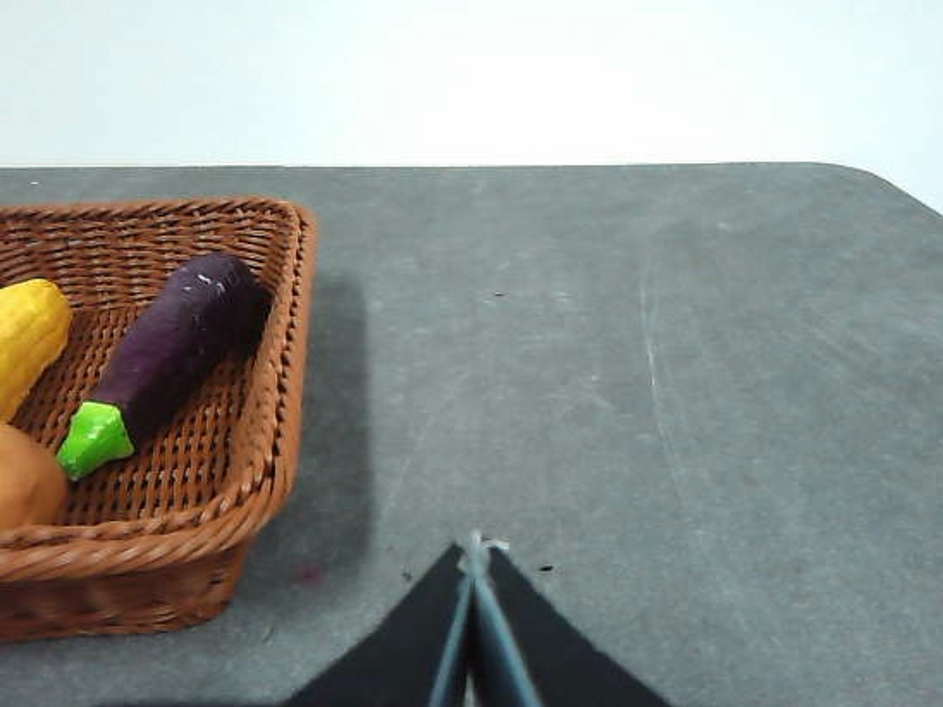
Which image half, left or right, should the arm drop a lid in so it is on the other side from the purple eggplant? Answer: right
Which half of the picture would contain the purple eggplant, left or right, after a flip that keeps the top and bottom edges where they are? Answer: right
